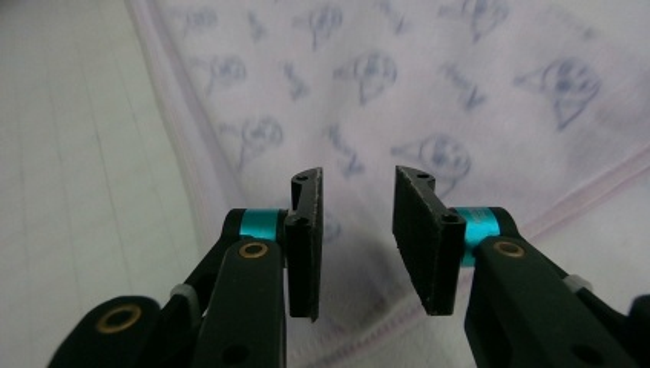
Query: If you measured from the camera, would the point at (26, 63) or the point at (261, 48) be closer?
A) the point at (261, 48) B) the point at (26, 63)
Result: A)
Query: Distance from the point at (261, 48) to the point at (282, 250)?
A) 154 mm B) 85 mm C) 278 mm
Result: A)
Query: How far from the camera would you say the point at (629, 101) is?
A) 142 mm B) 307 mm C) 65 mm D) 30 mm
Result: A)
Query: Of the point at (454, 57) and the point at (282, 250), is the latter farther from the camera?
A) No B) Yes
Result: A)
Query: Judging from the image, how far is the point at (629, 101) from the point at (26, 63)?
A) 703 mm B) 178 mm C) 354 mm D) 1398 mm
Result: C)
